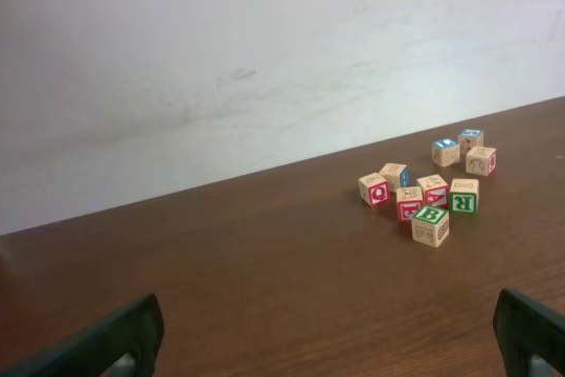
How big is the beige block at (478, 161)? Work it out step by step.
Actual span: about 3.7 cm
Edges: (466, 161), (495, 161)
Span in pixels = 495 - 466 = 29 px
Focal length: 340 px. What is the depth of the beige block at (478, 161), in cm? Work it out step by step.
Distance from the camera = focal length * actual span / span in pixels = 340 * 3.7 / 29 = 43.4 cm
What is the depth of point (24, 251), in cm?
53.3
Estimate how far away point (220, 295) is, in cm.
36.2
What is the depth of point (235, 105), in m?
0.564
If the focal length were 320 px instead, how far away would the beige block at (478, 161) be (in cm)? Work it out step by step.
Distance from the camera = focal length * actual span / span in pixels = 320 * 3.7 / 29 = 40.8 cm
